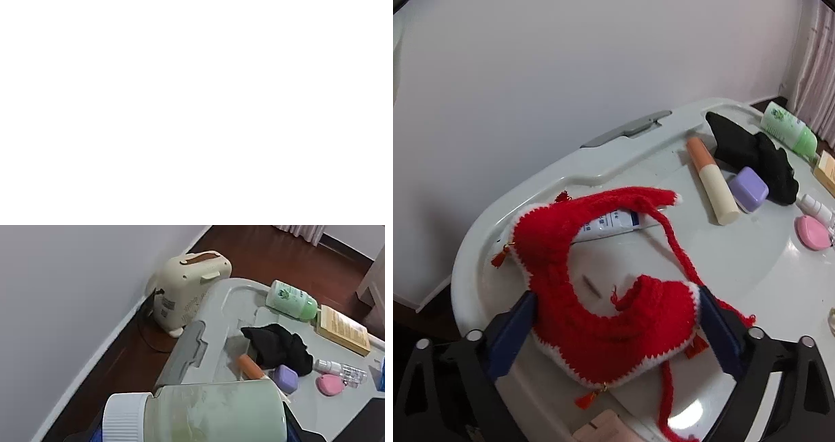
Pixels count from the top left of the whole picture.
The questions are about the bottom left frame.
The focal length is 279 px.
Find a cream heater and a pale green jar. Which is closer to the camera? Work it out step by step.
Cream heater: at (190, 292), depth: about 74.9 cm
Pale green jar: at (212, 431), depth: about 9.6 cm
Depths: 9.6 < 74.9
Answer: pale green jar
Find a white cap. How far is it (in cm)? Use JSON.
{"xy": [124, 433], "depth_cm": 9.6}
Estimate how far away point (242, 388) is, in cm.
10.7
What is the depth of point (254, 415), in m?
0.10
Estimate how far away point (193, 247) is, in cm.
118.0
